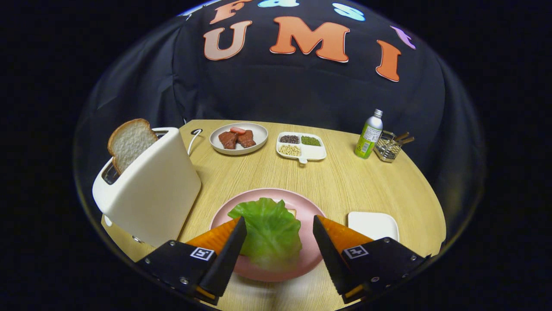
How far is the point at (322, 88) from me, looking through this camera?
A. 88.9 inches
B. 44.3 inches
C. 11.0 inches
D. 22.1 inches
D
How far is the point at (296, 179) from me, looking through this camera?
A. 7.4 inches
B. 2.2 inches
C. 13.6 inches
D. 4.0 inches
C
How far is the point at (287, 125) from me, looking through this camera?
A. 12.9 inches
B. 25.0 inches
B
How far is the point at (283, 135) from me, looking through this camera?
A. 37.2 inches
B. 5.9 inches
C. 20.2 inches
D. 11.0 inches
C
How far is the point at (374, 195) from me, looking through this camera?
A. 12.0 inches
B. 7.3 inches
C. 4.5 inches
A
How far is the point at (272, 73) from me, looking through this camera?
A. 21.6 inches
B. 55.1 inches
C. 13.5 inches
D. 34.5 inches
A
